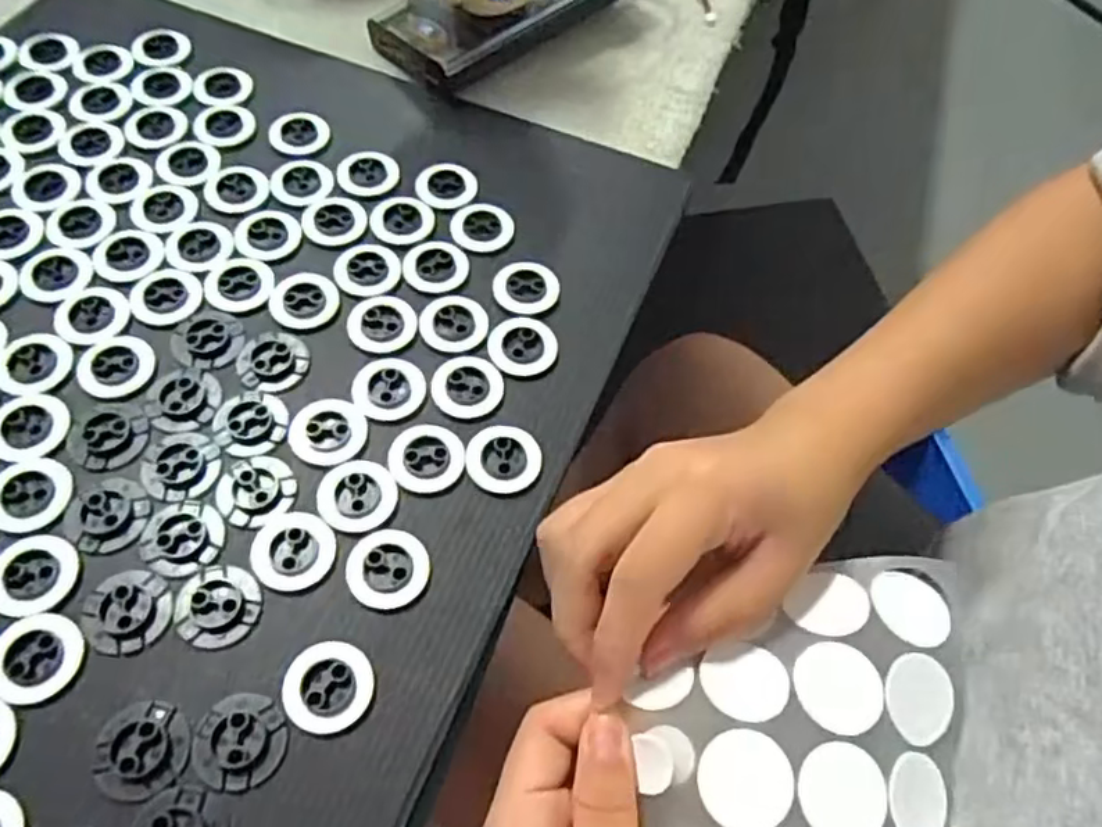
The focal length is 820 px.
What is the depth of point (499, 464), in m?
0.31
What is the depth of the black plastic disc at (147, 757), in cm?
24.8
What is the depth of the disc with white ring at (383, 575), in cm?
28.5
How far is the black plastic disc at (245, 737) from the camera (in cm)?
25.2
